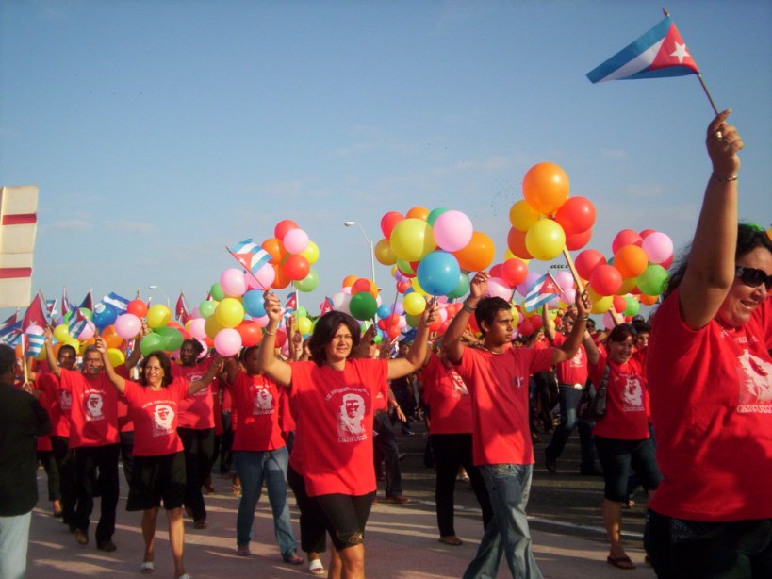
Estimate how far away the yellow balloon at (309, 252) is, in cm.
972.7
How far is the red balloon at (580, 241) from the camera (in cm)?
715.6
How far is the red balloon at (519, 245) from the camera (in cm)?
743.4
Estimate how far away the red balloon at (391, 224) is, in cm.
878.1
